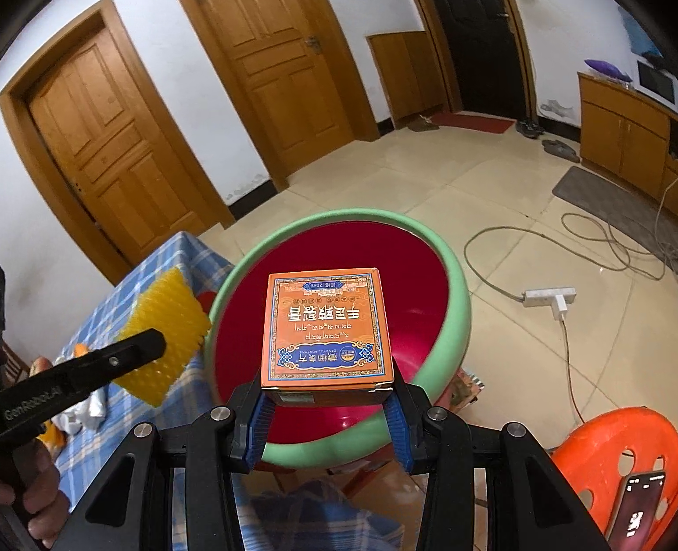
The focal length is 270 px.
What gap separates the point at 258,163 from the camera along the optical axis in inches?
65.12

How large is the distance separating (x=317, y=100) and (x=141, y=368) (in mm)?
2234

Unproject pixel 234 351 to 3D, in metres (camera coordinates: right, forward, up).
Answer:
(-0.114, 0.273, -0.081)

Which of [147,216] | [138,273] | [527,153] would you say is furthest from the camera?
[147,216]

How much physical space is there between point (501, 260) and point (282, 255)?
81.3 centimetres

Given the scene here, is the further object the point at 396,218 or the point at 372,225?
the point at 372,225

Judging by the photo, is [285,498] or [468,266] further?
[468,266]

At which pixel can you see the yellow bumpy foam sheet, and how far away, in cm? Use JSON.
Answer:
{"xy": [167, 329], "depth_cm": 14.5}

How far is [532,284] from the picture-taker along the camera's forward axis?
0.707m

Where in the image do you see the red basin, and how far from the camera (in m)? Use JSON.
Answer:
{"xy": [452, 307], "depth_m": 0.151}

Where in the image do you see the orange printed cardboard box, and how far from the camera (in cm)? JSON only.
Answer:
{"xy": [325, 329], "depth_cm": 9.1}

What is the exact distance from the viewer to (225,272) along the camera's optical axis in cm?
47.5

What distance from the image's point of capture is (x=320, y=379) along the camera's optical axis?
0.269 ft

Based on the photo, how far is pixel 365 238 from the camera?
0.938 feet

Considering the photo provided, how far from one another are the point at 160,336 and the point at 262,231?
4.745ft

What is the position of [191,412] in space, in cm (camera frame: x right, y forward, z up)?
(-10.2, 15.0, -9.4)

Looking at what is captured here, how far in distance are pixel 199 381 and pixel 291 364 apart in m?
0.135

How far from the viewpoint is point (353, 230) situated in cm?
28.7

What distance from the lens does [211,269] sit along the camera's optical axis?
17.41 inches

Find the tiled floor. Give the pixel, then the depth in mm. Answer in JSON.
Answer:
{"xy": [505, 198], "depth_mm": 1044}

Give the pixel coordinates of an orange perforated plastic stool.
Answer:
(619, 439)

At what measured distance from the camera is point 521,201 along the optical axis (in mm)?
991
